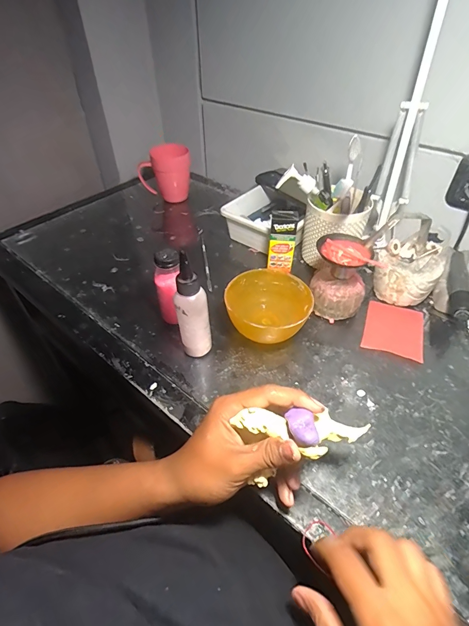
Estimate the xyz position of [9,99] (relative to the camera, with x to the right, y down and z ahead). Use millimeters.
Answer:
(-343, -325, 516)

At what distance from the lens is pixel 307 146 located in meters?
0.660

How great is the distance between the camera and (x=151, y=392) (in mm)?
407

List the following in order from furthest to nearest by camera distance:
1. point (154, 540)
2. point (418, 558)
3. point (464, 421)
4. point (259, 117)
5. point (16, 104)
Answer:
point (259, 117) → point (16, 104) → point (464, 421) → point (154, 540) → point (418, 558)

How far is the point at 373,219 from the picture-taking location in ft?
1.785

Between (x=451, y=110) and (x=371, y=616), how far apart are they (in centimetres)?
83.4

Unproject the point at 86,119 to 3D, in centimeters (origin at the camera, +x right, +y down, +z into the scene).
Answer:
(-31.8, -41.5, 72.7)

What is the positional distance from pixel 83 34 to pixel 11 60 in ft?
0.871

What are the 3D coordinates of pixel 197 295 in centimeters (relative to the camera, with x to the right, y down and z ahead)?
(-4.1, -1.9, 37.7)

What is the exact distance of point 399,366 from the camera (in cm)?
43.2

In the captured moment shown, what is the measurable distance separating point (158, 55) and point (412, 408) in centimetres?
87.1

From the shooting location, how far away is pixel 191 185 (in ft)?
2.522

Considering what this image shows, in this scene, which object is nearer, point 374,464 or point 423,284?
point 374,464

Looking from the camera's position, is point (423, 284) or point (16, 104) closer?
point (423, 284)

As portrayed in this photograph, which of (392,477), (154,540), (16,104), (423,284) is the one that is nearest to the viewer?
(154,540)

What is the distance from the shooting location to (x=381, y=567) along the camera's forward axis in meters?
0.242

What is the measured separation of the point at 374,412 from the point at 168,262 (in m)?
0.297

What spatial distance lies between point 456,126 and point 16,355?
113.7cm

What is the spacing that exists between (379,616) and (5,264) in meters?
0.675

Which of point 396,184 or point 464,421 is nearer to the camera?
point 464,421

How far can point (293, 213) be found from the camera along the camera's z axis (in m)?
0.494

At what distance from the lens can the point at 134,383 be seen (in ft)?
1.373

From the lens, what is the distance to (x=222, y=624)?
0.261 meters
